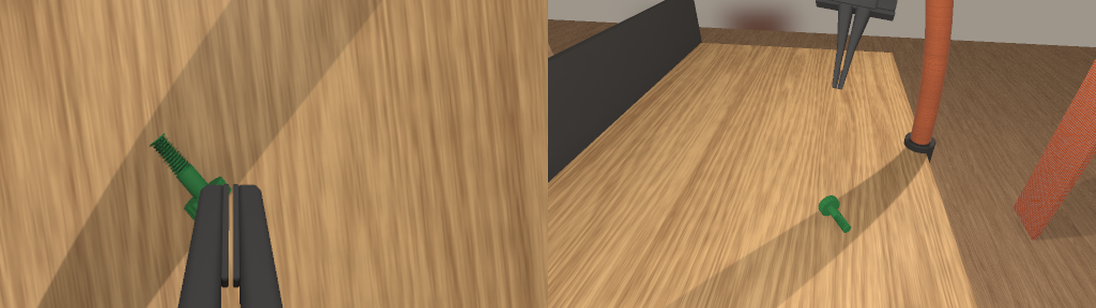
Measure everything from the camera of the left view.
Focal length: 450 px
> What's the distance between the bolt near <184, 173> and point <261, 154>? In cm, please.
That's roughly 8.7 centimeters.
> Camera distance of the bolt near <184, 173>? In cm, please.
It's 42.0 centimeters away.
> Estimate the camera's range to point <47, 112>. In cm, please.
That's 42.2 centimeters.
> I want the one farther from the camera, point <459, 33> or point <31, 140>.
I'd go with point <459, 33>.
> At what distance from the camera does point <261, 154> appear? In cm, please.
It's about 46.7 centimeters away.
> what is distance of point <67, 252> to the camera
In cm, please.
Close to 43.7 centimeters.
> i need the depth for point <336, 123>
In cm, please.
Somewhere near 47.9 centimeters.
